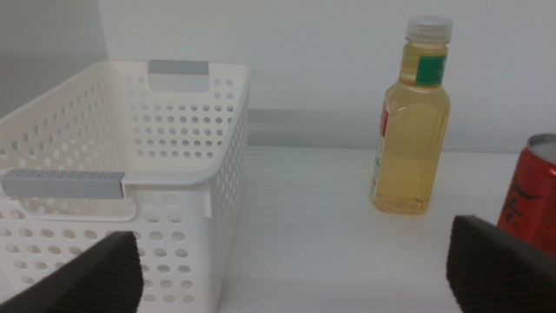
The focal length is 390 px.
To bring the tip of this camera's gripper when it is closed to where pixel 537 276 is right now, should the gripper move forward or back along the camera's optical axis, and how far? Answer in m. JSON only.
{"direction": "back", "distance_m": 0.038}

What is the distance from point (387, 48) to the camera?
555mm

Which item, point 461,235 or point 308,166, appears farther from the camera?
point 308,166

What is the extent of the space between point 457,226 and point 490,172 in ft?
1.553

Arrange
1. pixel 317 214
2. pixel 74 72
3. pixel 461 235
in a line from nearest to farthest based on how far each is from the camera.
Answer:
pixel 461 235
pixel 317 214
pixel 74 72

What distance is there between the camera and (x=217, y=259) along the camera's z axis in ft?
1.002

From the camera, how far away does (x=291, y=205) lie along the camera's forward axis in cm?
45.8

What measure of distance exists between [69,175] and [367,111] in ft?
1.514

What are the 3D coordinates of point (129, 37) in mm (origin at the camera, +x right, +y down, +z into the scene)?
(-216, -171, 560)

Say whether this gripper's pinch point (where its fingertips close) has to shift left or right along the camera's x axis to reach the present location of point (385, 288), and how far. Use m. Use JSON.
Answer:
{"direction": "right", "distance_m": 0.088}

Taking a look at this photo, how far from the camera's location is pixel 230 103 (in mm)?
466

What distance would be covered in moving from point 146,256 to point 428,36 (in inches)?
11.65

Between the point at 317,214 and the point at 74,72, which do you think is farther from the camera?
the point at 74,72

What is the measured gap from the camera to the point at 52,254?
26.3cm

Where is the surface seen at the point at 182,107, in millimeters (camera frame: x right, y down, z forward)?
(-119, -61, 472)

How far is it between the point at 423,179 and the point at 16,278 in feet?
1.215

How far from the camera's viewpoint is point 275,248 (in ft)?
1.290

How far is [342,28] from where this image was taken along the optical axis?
543 millimetres

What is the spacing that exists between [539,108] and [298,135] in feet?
1.190

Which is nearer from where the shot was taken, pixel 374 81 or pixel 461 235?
pixel 461 235

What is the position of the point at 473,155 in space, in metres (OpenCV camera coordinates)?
(0.277, -0.005, 0.571)

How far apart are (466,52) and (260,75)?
0.965 feet

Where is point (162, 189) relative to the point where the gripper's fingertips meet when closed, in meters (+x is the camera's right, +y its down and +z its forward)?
(-0.073, -0.010, 0.110)

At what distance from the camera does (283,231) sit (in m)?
0.416

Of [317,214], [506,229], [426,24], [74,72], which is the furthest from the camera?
[74,72]

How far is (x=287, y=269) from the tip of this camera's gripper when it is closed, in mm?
261

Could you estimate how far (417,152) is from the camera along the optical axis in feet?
1.310
